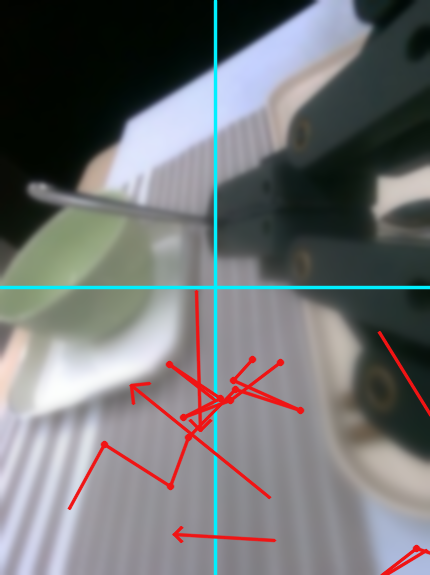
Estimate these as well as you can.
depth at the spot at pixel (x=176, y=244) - 32 centimetres
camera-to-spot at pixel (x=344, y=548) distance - 15 centimetres
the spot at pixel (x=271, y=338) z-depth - 22 centimetres
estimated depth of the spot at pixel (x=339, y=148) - 6 centimetres
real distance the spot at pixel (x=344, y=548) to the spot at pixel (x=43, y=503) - 18 centimetres
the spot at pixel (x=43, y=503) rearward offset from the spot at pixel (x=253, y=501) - 6 centimetres
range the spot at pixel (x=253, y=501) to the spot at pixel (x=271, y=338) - 8 centimetres
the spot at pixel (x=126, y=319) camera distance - 28 centimetres
